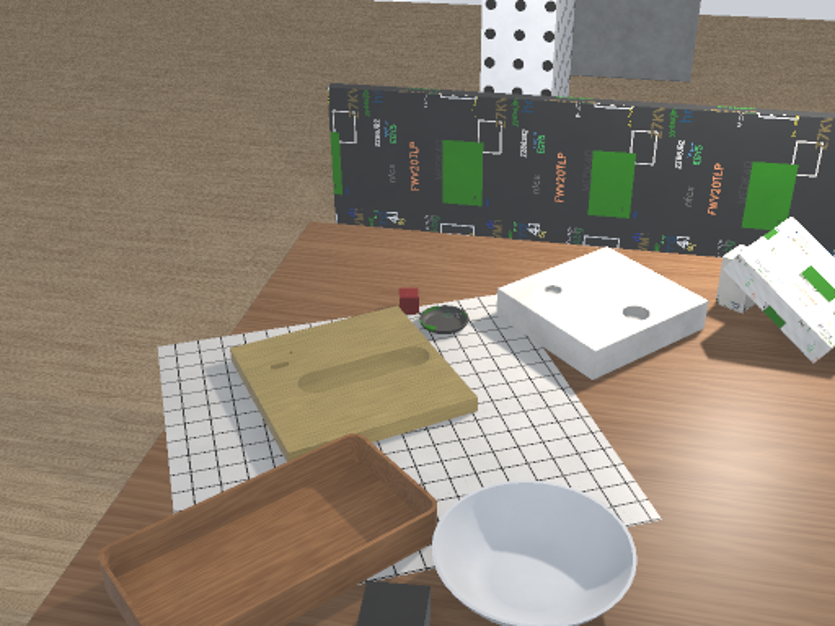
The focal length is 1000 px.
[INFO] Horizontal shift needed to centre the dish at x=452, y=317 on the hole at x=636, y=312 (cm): 21.2
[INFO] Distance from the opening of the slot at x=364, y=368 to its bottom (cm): 1.3
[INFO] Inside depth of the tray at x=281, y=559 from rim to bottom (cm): 3.1
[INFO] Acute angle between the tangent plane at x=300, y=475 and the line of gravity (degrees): 1
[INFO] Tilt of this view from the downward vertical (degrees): 58
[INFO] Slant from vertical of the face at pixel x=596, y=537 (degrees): 44
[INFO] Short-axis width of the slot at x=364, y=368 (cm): 3.7
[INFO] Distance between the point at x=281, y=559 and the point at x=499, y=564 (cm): 18.1
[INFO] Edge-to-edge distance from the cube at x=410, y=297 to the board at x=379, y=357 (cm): 0.9
